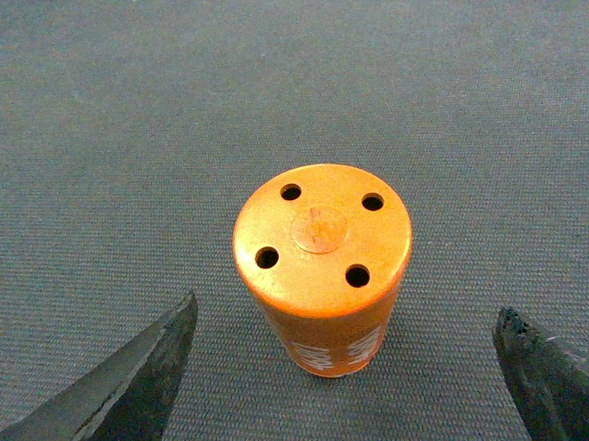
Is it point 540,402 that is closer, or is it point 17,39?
point 540,402

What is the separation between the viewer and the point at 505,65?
25.3 cm

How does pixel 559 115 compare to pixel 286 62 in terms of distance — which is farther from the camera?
pixel 286 62

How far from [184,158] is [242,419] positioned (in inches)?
6.09

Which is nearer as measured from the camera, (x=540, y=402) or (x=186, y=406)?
(x=540, y=402)

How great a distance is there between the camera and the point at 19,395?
6.20 inches

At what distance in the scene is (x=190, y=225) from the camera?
0.651 feet

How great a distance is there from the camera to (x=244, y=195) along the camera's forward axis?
206 mm

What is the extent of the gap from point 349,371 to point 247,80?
8.59 inches

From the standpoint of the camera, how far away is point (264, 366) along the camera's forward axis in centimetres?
15.4

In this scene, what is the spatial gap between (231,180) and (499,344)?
0.524 feet

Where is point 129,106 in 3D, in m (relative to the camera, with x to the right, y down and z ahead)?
(-0.125, -0.091, 0.267)

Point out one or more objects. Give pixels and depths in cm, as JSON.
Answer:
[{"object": "orange cap", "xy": [322, 253], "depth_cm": 9.1}]

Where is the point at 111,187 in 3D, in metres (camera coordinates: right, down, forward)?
(-0.113, -0.025, 0.220)

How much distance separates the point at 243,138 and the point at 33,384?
16.6 cm

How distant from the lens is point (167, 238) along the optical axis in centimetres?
19.5

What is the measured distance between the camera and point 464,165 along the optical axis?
0.669ft

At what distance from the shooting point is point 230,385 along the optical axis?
5.94 inches
